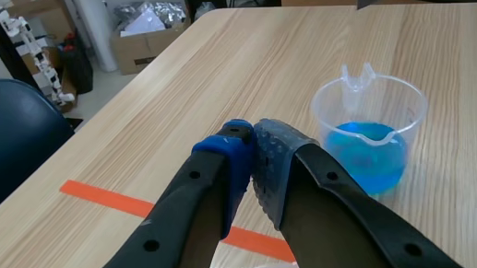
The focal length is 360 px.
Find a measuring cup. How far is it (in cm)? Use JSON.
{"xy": [369, 115], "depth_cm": 35.9}
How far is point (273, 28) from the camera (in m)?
0.675
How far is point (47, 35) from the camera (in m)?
2.234
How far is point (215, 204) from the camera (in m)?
0.096
